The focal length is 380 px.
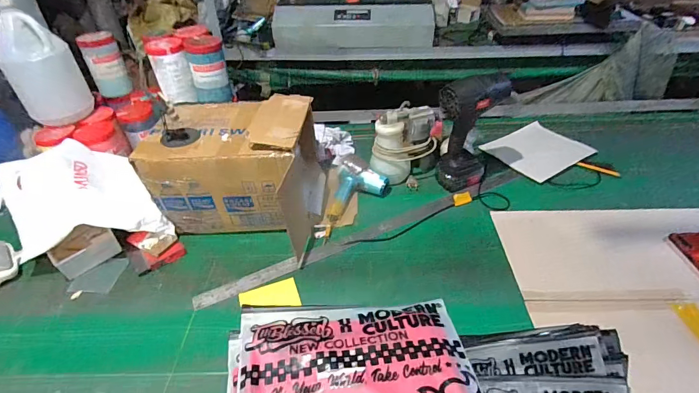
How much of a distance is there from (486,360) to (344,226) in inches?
17.39

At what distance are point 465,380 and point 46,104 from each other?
3.907 ft

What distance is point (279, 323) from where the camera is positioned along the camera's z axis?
44.4cm

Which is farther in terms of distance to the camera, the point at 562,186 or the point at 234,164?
the point at 562,186

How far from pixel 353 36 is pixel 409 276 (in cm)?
140.1

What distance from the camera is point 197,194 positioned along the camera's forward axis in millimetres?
835

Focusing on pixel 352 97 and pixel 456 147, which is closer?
pixel 456 147

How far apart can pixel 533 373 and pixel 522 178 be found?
0.58 meters

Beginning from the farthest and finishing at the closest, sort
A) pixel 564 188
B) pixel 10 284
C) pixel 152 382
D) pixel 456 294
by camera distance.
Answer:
1. pixel 564 188
2. pixel 10 284
3. pixel 456 294
4. pixel 152 382

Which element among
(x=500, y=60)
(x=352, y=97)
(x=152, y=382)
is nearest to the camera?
(x=152, y=382)

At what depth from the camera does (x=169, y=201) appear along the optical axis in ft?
2.79

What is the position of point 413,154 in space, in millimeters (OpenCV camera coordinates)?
(171, -113, 1018)

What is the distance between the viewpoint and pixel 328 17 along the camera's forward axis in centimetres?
181.9

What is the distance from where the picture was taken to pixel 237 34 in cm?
190.9

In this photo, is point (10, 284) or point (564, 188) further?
point (564, 188)

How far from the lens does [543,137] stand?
1157 mm

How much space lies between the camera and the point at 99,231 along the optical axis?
36.33 inches

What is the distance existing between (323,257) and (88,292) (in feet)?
1.66

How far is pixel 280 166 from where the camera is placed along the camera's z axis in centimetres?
78.3

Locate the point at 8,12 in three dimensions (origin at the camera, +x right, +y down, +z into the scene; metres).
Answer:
(-0.826, -0.447, 0.916)

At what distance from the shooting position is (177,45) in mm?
998

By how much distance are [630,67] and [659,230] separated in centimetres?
116.1

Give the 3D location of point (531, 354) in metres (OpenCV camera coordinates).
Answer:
(0.273, 0.236, 0.567)
